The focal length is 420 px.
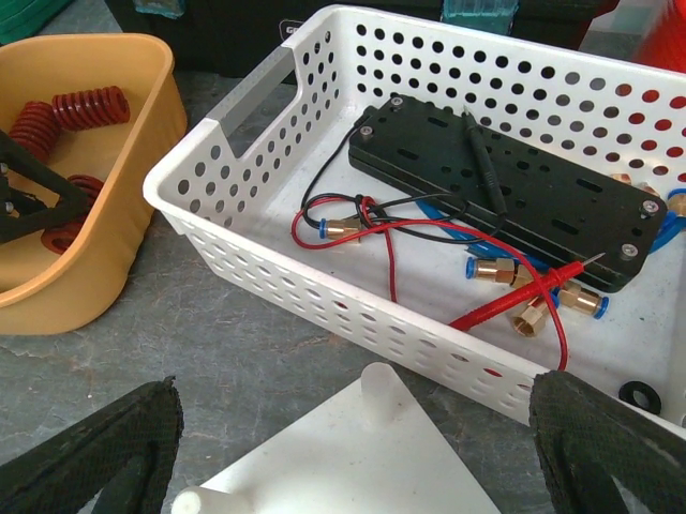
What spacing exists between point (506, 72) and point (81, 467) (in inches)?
11.74

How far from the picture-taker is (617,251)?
23.2 centimetres

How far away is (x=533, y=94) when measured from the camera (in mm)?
274

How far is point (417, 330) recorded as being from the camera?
175 millimetres

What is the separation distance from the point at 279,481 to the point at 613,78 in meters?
0.289

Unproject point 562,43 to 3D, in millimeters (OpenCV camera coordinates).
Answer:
(149, -142, 276)

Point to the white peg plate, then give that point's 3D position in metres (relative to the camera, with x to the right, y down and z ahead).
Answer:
(354, 462), at (0.007, 0.099, 0.197)

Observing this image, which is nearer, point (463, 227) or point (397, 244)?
point (463, 227)

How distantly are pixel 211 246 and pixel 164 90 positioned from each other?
141mm

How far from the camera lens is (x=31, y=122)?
0.326m

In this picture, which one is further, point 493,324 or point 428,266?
point 428,266

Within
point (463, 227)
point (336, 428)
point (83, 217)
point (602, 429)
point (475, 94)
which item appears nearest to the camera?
point (602, 429)

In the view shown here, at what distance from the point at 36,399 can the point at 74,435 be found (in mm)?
222

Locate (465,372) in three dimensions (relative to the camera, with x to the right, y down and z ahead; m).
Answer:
(0.058, 0.054, 0.190)

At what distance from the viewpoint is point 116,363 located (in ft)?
0.808

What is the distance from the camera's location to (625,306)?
244 millimetres

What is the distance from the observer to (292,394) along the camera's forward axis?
0.231 metres

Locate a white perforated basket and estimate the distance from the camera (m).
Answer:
(248, 246), 0.186 m

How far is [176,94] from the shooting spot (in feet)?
1.034
